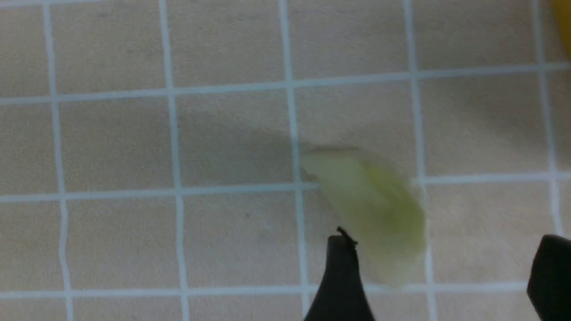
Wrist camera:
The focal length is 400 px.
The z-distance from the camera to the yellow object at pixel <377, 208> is 15.8 cm.
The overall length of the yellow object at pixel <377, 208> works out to 5.5 cm.
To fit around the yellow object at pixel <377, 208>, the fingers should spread 3.0 cm.
